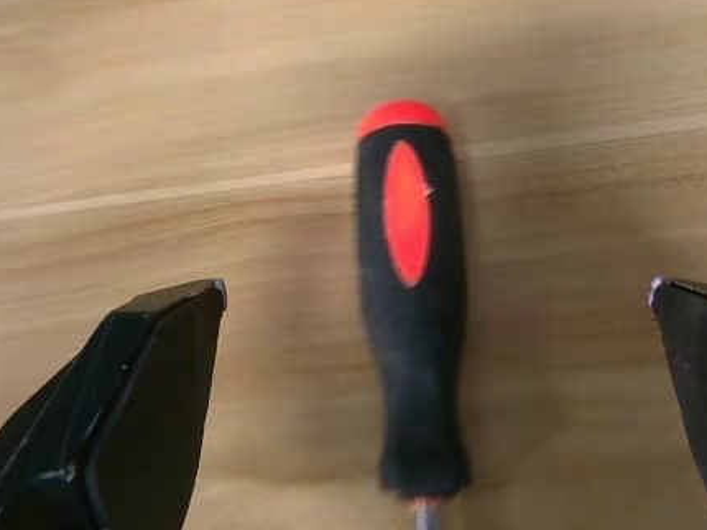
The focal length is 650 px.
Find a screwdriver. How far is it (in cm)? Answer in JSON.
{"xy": [408, 318], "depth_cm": 13.4}
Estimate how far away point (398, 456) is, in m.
0.126
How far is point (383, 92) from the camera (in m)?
0.176
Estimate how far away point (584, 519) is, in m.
0.126
